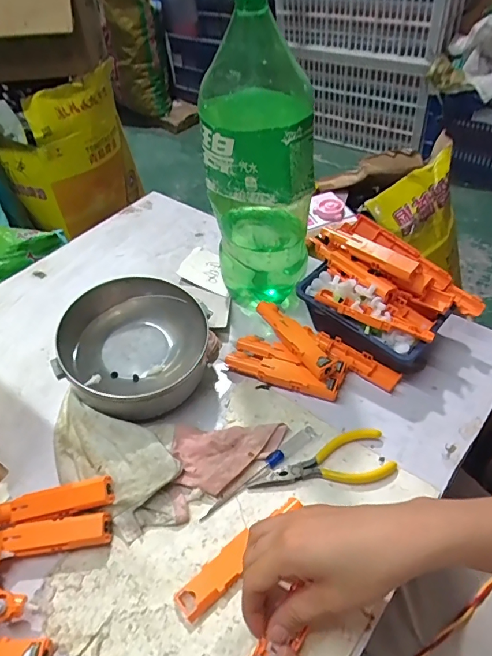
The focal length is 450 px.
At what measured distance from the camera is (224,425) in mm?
444

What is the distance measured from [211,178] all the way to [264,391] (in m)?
0.222

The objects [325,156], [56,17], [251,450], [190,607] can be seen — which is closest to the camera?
[190,607]

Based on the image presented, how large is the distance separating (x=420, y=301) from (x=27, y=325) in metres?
0.457

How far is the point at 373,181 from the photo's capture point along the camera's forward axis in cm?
79.5

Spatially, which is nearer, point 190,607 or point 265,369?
point 190,607

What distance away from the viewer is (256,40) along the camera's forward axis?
1.201ft

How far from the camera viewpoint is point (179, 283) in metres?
0.591

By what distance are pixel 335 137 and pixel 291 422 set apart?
1.813m

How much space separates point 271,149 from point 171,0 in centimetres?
195.1

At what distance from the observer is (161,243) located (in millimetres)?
654

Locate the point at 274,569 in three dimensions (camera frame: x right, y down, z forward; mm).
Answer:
(18, 153, 287)

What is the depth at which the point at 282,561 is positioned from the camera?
0.926ft

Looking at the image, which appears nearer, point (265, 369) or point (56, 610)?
point (56, 610)

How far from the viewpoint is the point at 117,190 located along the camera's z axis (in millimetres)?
1144

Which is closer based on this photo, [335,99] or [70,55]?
[70,55]

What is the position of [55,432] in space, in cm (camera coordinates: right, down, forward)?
(-18.4, 10.1, 43.9)

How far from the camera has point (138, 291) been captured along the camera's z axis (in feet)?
1.560

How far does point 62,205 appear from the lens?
1058 millimetres

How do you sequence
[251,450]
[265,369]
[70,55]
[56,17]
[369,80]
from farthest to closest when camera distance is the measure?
[369,80] → [70,55] → [56,17] → [265,369] → [251,450]

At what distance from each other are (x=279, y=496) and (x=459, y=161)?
1.703 metres

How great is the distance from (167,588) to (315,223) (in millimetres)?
592

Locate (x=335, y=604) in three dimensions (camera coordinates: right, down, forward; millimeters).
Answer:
(54, 166, 273)
